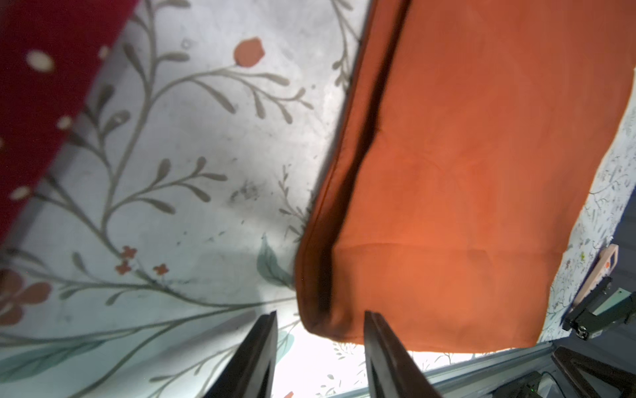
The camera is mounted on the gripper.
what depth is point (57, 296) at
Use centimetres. 6.7
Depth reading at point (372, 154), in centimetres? 10.4
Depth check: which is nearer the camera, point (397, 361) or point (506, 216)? point (397, 361)
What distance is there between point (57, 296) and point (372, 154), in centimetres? 12.1
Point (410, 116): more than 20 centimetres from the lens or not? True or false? False.
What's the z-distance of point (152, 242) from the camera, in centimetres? 7.6
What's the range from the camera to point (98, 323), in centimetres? 7.4
